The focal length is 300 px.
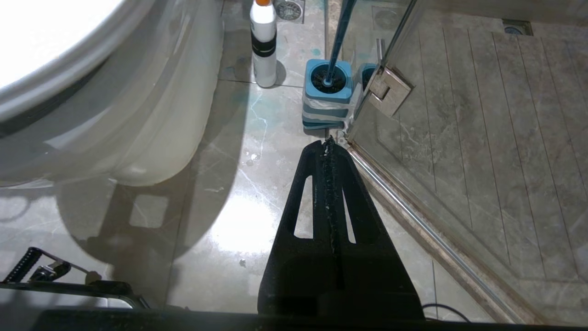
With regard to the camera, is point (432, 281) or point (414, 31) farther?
point (432, 281)

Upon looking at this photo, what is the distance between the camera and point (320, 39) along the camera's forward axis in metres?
0.879

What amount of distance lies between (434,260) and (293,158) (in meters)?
0.407

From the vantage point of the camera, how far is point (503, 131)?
405 mm

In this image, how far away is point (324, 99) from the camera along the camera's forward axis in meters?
0.629

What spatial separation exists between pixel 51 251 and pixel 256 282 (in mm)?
461

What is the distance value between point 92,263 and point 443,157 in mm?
756

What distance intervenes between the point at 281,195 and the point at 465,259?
1.409 ft

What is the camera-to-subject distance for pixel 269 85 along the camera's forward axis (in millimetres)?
811

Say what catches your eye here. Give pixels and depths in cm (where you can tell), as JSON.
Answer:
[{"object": "holder", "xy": [326, 92], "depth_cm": 63.8}, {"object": "cleaner", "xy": [264, 46], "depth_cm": 66.3}, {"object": "toilet bowl", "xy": [138, 114]}]

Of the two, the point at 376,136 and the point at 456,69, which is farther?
the point at 376,136

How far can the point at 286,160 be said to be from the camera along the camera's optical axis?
0.747 m

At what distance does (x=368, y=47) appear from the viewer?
52.6cm

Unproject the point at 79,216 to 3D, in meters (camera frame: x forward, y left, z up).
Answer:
(0.685, 0.490, -0.127)

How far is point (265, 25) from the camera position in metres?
0.620

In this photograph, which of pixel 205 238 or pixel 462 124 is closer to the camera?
pixel 462 124

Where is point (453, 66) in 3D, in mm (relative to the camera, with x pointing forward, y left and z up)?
(390, -217, 128)

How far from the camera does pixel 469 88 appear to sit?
0.398m
